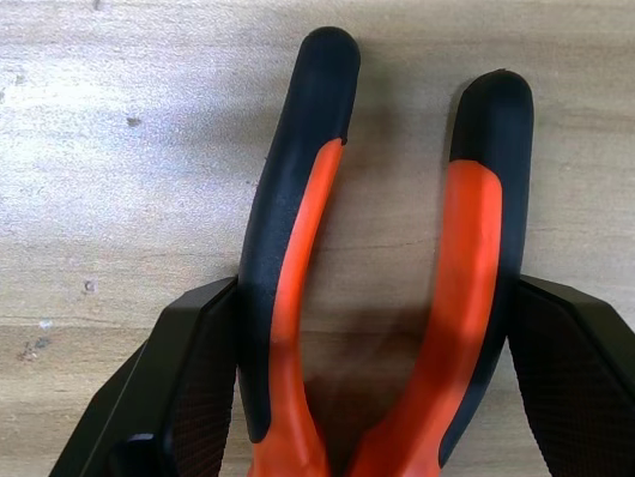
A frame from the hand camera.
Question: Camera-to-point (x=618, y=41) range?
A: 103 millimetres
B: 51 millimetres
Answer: A

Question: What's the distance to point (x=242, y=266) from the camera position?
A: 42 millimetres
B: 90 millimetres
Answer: B

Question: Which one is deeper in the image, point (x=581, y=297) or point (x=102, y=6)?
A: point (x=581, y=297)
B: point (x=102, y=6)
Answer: B

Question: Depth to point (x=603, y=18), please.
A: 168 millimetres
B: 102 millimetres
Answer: B

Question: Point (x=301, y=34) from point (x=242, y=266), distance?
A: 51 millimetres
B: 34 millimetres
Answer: A

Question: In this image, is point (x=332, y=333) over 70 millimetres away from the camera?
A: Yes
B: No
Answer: A

